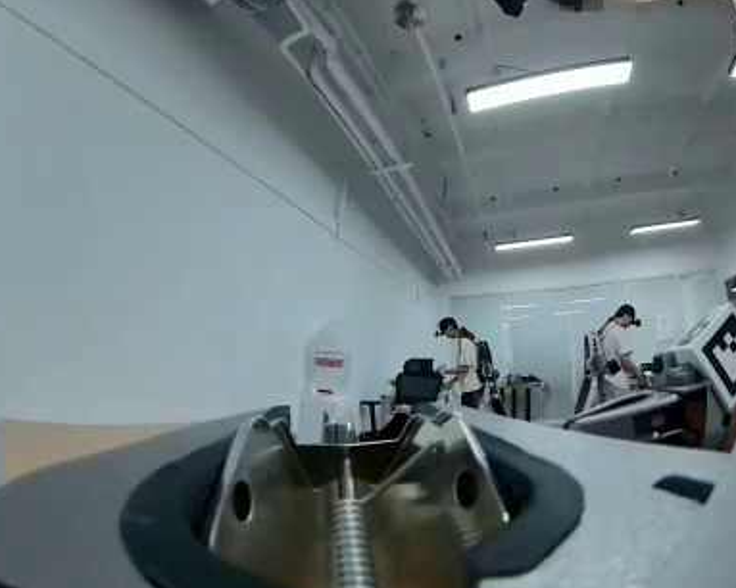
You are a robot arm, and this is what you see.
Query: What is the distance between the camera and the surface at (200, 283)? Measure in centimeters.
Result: 130.2 centimeters, roughly.
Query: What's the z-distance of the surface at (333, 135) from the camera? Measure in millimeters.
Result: About 2627 millimeters.
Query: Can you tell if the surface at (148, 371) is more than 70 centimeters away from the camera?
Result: yes
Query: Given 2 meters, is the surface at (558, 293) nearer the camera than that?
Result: no
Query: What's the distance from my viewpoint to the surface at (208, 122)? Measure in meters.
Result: It's roughly 1.326 meters from the lens.
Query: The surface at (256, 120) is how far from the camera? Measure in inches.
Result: It's roughly 66.1 inches from the lens.
